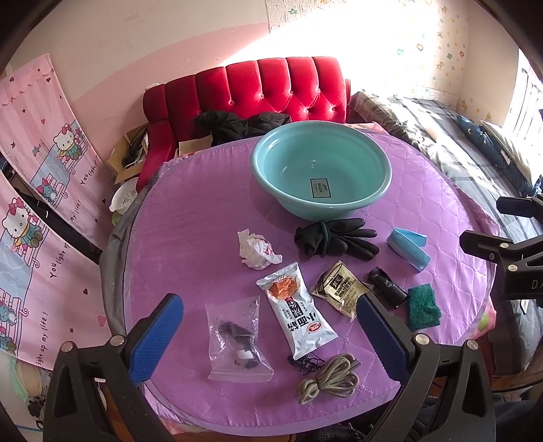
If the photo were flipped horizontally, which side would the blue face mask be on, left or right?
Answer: left
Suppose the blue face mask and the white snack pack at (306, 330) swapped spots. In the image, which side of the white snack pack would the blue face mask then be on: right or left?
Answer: left
